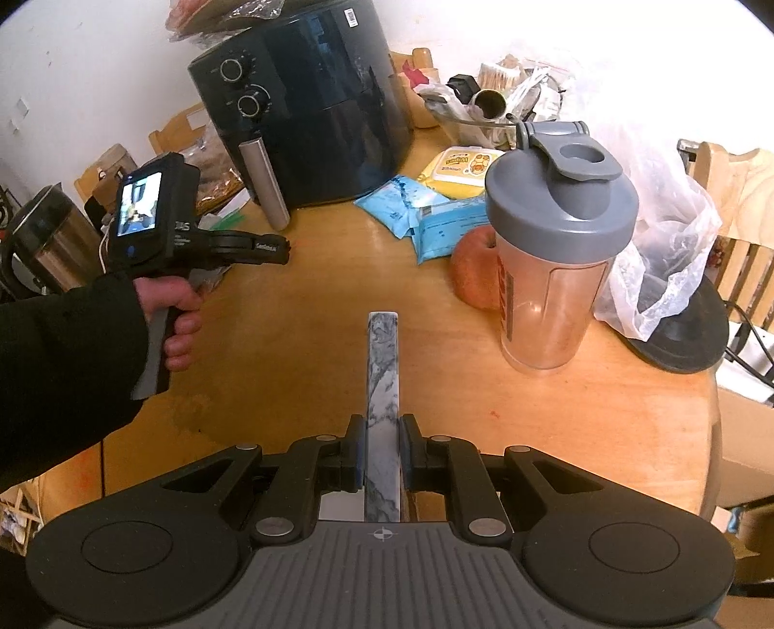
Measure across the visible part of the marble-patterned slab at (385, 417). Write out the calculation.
Real span ≈ 1.1 cm
Edges: (367, 417), (397, 417)
Span in pixels = 397 - 367 = 30 px
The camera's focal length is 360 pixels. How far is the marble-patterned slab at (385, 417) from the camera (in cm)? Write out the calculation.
Distance = focal length · real span / span in pixels = 360 · 1.1 / 30 = 13.2 cm
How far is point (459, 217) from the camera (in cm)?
36.7
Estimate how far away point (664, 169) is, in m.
0.248
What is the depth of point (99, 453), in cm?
35.7
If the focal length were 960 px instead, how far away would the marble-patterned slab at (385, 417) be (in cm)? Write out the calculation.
Distance = focal length · real span / span in pixels = 960 · 1.1 / 30 = 35.2 cm
